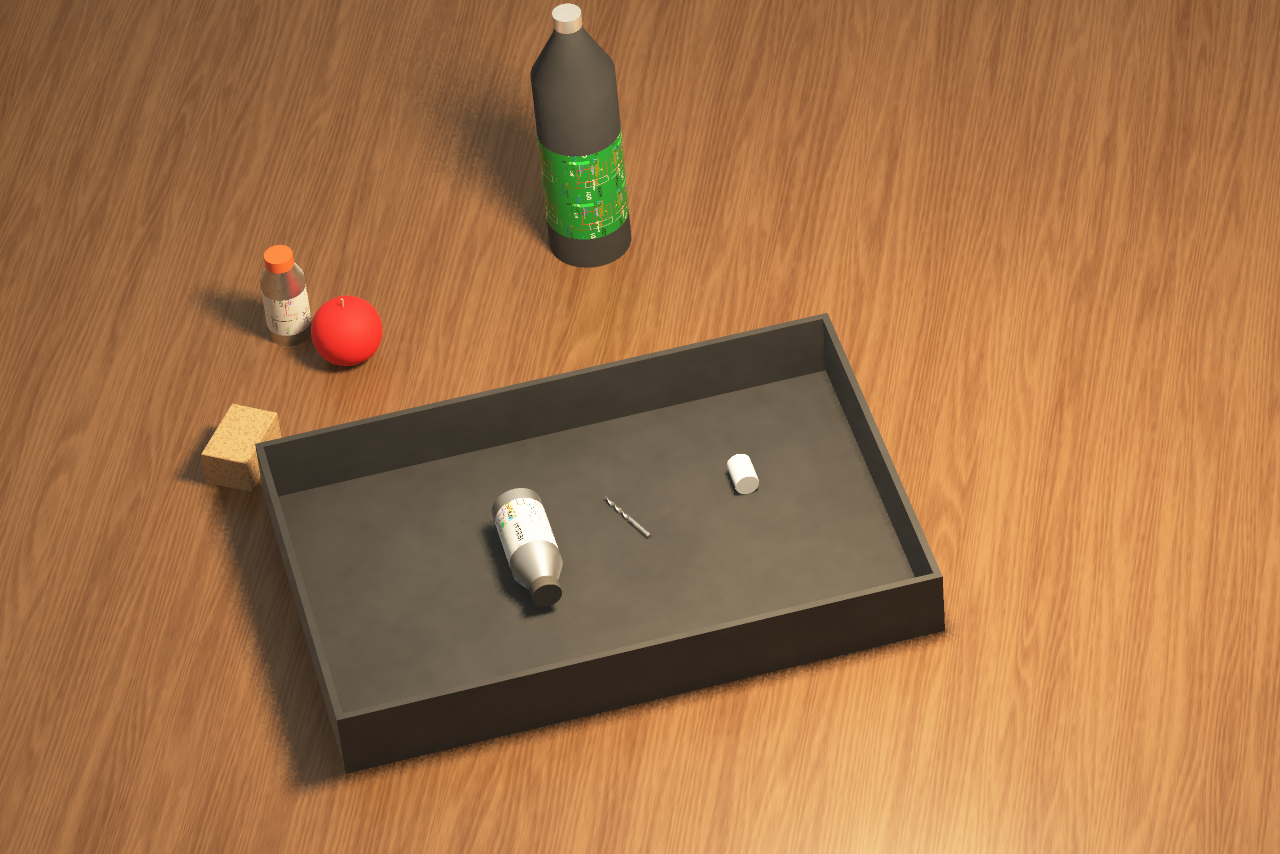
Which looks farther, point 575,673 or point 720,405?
point 720,405

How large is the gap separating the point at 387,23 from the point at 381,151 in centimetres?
22.4

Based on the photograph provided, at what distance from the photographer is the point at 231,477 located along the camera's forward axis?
4940 millimetres

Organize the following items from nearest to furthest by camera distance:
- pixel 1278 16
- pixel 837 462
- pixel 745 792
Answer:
pixel 745 792, pixel 837 462, pixel 1278 16

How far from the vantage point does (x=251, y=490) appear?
494.4cm

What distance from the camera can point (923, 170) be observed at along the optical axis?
5.235m

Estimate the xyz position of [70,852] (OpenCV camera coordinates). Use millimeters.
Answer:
(-540, 403, 4606)

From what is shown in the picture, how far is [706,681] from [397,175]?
2.809 ft

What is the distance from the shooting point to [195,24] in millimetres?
5509

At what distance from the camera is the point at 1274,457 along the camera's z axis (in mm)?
4876

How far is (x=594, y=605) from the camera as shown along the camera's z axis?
479.0cm

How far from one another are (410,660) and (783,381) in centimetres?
52.7

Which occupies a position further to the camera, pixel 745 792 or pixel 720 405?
pixel 720 405

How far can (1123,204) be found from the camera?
5171mm

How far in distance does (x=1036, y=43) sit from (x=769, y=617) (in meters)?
0.991

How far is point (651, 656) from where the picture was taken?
465.4 cm

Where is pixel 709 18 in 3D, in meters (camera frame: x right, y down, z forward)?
(0.078, -0.458, 5.451)

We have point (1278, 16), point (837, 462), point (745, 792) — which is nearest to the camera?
point (745, 792)

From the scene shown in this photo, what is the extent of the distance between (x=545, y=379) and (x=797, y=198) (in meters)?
0.439

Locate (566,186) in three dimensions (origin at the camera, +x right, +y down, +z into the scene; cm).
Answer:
(-7.7, -25.2, 508.5)

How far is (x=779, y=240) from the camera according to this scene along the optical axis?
5.169 m

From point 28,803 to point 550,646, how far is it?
529mm

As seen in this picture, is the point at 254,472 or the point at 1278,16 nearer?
the point at 254,472
